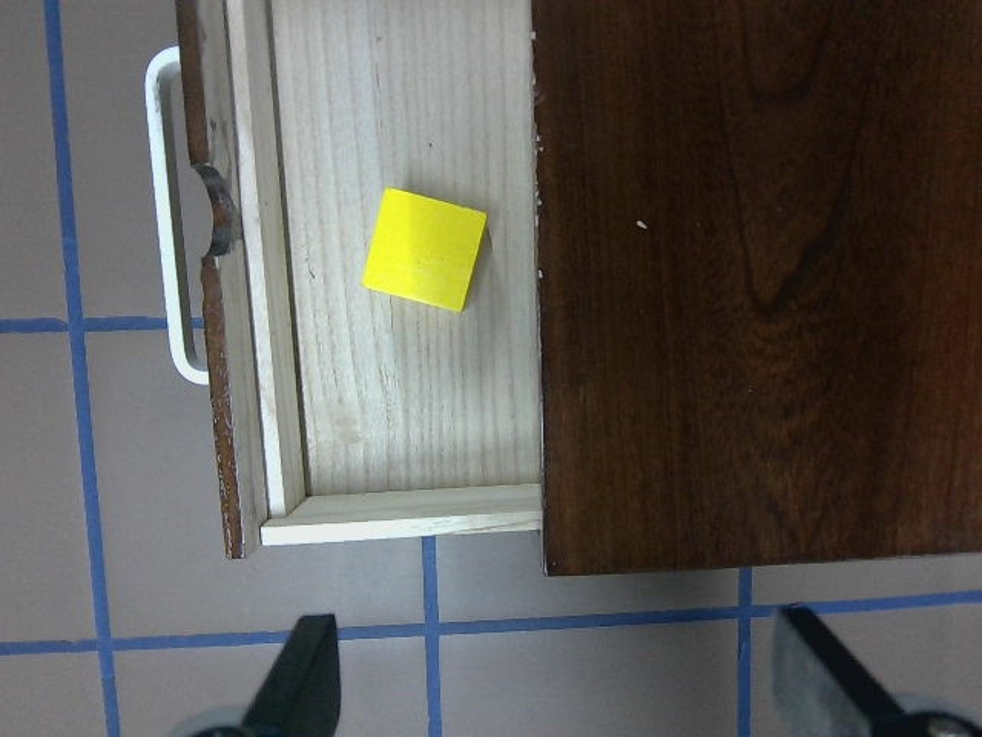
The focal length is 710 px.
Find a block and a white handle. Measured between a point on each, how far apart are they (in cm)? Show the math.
Block: at (424, 249), depth ≈ 34.3 cm
White handle: at (164, 65), depth ≈ 34.4 cm
Gap in the image plane ≈ 15.5 cm
Depth gap = 34.4 − 34.3 = 0.1 cm
Straight-line distance = √(gap in the image plane² + depth gap²) = √(15.5² + 0.1²) = 15.5 cm
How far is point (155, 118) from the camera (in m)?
0.348
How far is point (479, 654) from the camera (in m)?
0.546
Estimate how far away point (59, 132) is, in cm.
49.1
